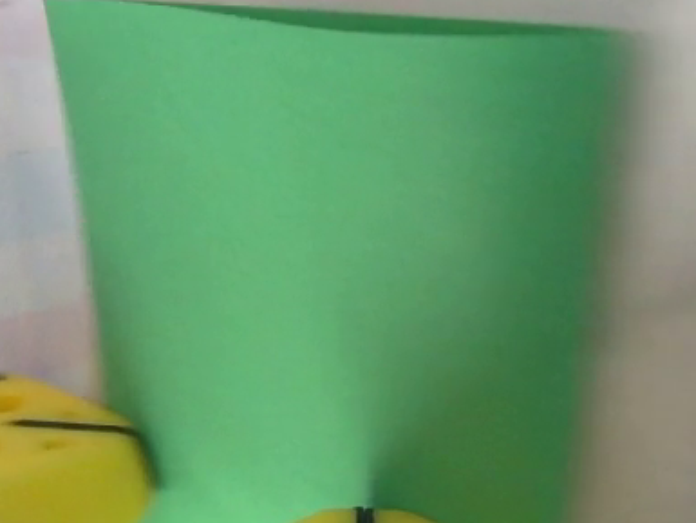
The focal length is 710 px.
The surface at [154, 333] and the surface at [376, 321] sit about 5 cm from each other.
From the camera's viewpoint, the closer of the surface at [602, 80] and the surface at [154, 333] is the surface at [602, 80].
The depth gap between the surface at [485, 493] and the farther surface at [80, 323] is 6 cm.
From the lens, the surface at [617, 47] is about 6 cm away.
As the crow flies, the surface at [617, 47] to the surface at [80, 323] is 12 cm.
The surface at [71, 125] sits 13 cm from the camera.
